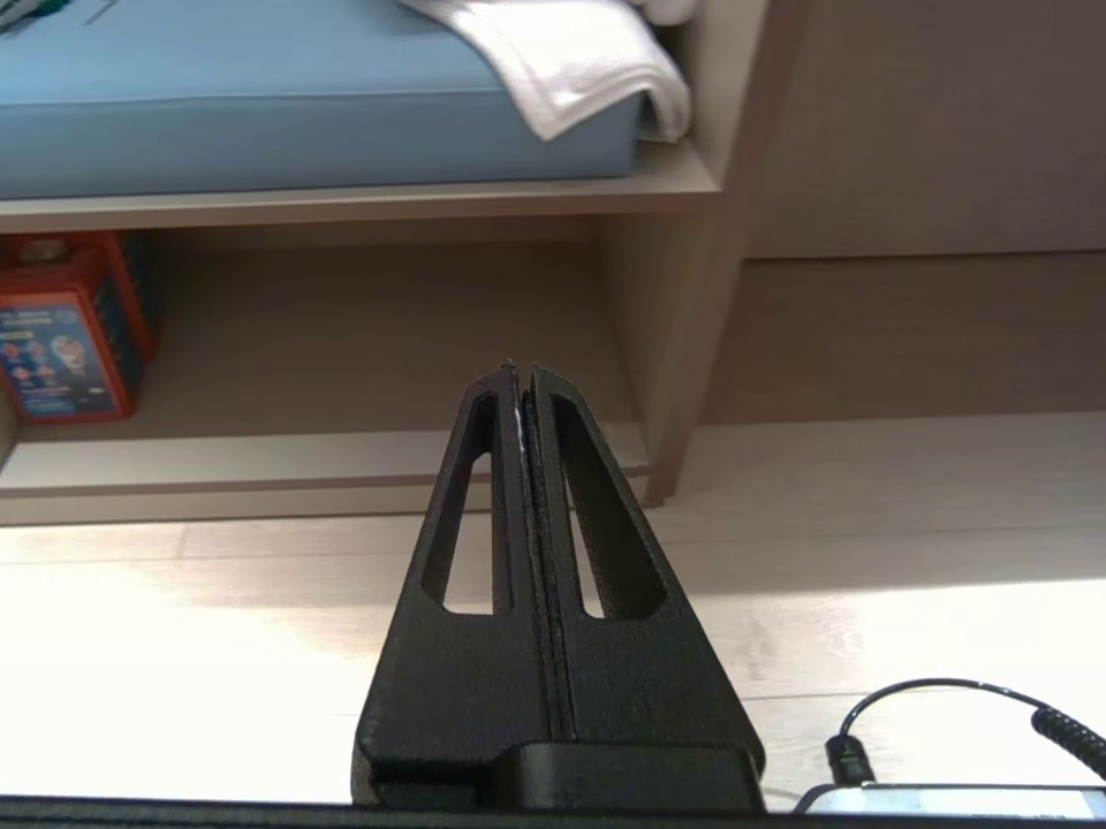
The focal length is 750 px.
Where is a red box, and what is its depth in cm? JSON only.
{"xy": [40, 306], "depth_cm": 82.6}
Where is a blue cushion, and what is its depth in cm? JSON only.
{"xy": [194, 96], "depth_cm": 60.0}
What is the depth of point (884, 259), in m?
1.29
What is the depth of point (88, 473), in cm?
88.6
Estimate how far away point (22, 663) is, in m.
0.79
